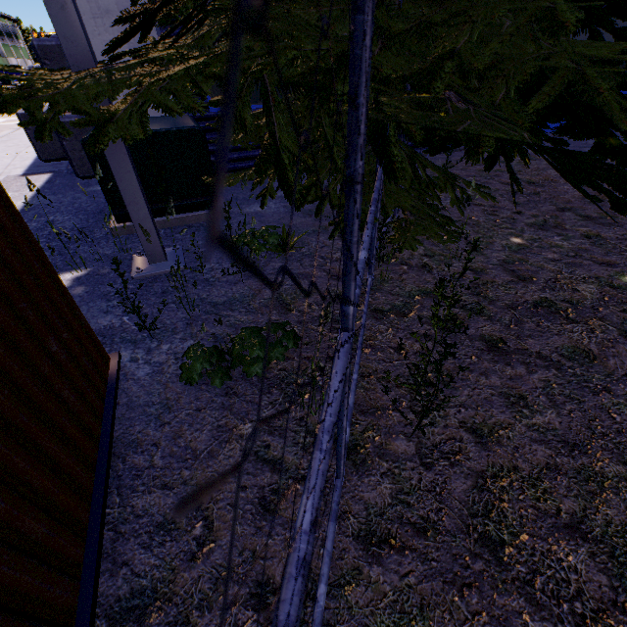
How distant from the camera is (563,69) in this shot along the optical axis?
1.49 m

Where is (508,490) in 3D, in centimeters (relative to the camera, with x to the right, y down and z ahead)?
(103, 93, 166)

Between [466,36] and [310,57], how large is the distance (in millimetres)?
729

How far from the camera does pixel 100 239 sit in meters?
3.96

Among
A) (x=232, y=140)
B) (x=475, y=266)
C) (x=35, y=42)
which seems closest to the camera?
(x=232, y=140)

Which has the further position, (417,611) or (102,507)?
(102,507)

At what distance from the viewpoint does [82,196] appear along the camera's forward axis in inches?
211

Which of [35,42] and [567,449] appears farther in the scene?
[35,42]

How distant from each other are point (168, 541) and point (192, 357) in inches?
40.5

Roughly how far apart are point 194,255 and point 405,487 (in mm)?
3078

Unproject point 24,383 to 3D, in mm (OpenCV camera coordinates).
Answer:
(-1244, 302, 1352)

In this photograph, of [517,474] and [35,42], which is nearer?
[517,474]

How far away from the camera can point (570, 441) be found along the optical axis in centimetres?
185

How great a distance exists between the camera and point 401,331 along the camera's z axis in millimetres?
2646

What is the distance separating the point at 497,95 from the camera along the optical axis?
5.11 feet

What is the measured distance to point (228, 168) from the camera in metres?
5.71

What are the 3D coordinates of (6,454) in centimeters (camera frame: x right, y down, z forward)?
(-112, 51, 114)

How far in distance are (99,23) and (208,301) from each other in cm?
407

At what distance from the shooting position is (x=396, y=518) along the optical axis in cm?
157

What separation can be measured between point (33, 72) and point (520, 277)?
448 centimetres

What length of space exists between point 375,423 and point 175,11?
2.70 metres

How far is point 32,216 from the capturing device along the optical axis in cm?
469

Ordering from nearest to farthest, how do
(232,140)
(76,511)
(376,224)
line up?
(76,511) < (232,140) < (376,224)
